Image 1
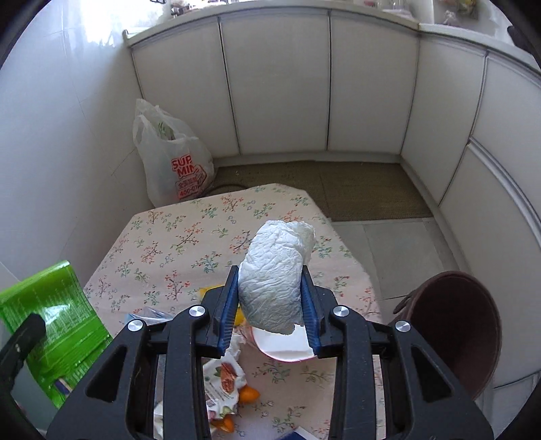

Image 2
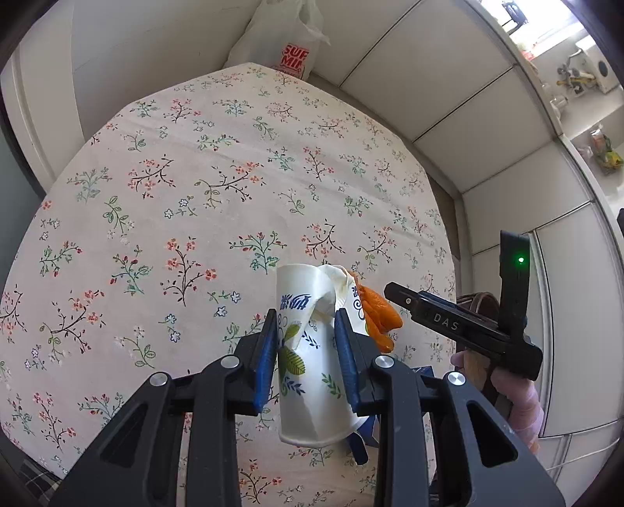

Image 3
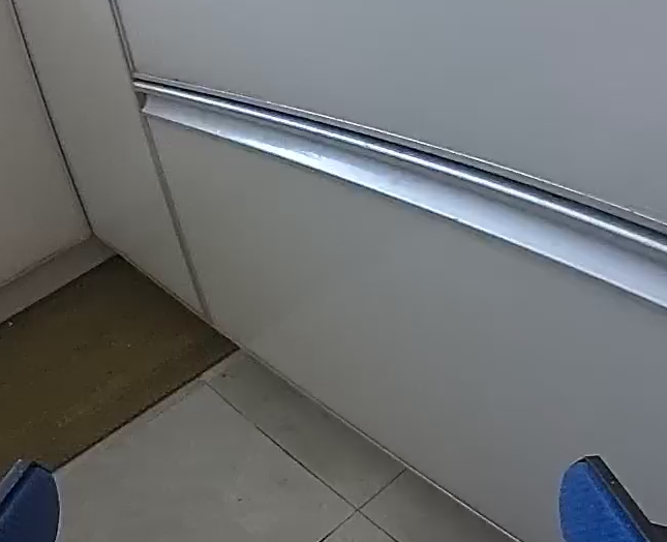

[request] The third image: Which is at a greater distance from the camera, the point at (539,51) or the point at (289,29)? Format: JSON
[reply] {"answer": "point at (289,29)"}
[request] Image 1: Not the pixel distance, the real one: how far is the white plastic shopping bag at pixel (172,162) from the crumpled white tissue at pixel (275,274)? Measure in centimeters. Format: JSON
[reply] {"answer_cm": 76.1}
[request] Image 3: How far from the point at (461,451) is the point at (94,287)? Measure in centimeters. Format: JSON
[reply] {"answer_cm": 78.0}
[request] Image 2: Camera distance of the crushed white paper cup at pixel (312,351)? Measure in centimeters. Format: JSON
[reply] {"answer_cm": 10.0}
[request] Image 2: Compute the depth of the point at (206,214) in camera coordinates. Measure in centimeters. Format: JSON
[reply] {"answer_cm": 21.5}
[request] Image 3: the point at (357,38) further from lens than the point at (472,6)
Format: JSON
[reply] {"answer": true}
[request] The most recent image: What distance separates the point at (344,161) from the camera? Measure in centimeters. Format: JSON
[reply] {"answer_cm": 41.5}
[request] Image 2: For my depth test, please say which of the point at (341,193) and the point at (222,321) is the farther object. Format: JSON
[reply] {"answer": "point at (341,193)"}
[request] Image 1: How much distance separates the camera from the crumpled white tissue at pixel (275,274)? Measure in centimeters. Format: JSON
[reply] {"answer_cm": 9.9}
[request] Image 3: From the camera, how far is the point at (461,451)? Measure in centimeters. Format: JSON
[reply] {"answer_cm": 47.7}
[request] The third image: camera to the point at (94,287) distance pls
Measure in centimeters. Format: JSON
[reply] {"answer_cm": 105.3}
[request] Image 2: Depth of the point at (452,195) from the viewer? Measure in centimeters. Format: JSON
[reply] {"answer_cm": 108.2}
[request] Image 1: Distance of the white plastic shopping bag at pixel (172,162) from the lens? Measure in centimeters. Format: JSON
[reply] {"answer_cm": 71.3}
